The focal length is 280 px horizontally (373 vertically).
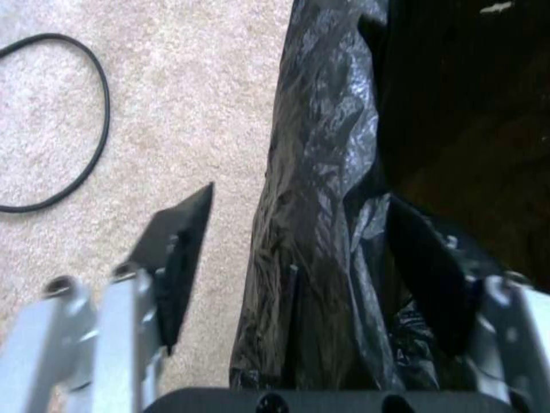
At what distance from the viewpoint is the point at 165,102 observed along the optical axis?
387mm

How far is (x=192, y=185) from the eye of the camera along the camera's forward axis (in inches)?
14.12

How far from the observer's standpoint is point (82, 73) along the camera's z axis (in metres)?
0.39

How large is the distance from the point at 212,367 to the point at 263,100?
10.55 inches

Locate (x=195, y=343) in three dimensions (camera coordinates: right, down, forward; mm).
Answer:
(-89, 115, 312)

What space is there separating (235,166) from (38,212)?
0.806ft

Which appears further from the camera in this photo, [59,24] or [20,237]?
[59,24]

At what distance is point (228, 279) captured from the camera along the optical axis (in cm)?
33.2

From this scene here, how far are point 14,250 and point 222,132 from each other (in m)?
0.27

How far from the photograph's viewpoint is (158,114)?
38.2 centimetres

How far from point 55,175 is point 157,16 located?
22.4 cm

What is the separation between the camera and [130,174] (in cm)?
35.7

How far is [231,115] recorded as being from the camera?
38.9 cm

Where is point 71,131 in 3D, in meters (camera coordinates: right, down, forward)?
(-0.269, -0.075, 0.368)

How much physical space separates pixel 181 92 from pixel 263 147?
13.1 centimetres

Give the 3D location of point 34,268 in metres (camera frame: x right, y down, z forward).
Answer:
(-0.281, 0.054, 0.325)

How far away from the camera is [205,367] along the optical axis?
30.6cm

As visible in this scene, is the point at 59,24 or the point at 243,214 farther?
the point at 59,24

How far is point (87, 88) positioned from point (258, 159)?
0.820ft

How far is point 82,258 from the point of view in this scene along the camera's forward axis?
1.079 ft
